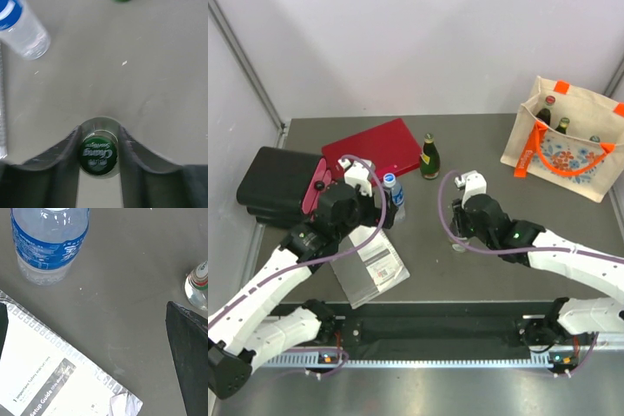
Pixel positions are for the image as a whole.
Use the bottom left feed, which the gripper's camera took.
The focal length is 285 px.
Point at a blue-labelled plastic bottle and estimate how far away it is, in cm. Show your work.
Pixel: (51, 221)
Edges: (11, 218), (89, 218)
Apparent size = 89 − 11 = 78 px
Physical size ≈ 5.6 cm
Depth = focal length × physical size ÷ apparent size = 285 × 5.6 ÷ 78 = 20.5 cm
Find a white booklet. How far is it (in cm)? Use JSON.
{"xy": [36, 382], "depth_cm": 31.7}
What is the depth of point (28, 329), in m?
0.32
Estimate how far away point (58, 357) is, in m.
0.33
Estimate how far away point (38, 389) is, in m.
0.32
